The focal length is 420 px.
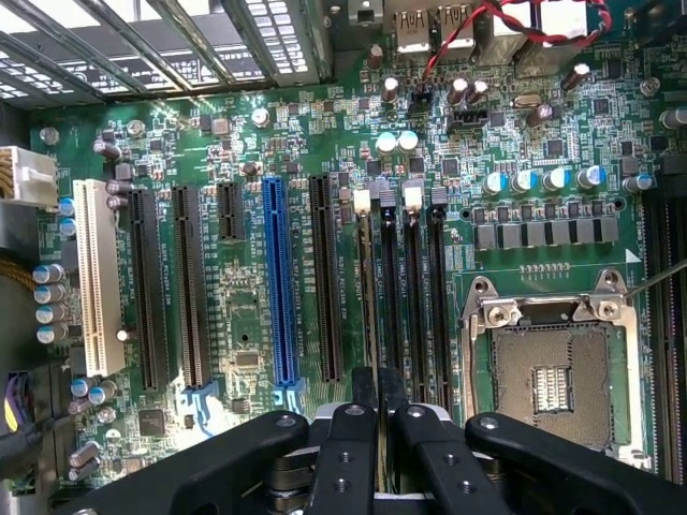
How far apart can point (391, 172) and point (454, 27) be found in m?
0.064

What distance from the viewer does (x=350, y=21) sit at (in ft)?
0.546

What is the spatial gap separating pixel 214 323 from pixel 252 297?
2.2 cm

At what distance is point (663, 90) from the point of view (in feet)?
0.600

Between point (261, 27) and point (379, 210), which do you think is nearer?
point (261, 27)

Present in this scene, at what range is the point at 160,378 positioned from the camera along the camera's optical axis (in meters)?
0.191

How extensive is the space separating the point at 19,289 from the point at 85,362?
0.045m

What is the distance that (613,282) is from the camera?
0.604 feet

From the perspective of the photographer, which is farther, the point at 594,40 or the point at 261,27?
the point at 594,40

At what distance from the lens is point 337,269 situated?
0.190 metres

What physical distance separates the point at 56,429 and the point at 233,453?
15.1cm

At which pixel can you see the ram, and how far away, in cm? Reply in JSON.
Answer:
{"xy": [366, 291], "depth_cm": 18.7}

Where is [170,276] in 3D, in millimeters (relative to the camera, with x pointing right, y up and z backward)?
(-81, -6, -197)

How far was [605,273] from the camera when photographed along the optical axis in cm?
18.4

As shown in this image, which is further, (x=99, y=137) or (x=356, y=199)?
(x=99, y=137)

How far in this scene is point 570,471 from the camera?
0.078 meters

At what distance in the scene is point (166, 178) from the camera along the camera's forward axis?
196mm

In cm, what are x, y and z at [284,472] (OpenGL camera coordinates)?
(-1.3, -4.7, -9.3)
